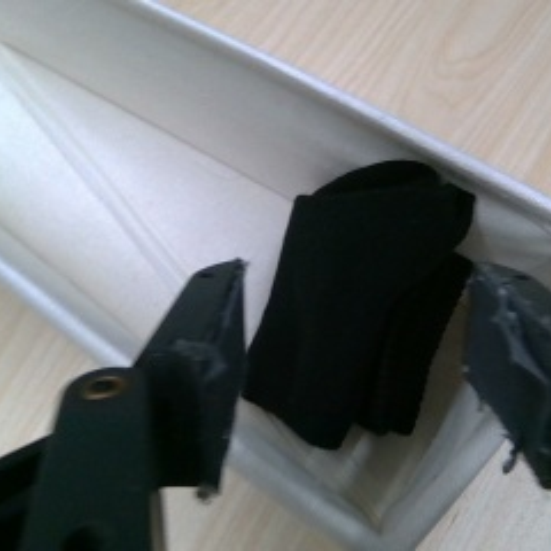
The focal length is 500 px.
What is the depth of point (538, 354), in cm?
7.9
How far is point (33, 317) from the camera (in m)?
0.25
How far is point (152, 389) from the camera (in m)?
0.07
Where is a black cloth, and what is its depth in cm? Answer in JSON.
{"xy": [370, 281], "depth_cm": 16.8}
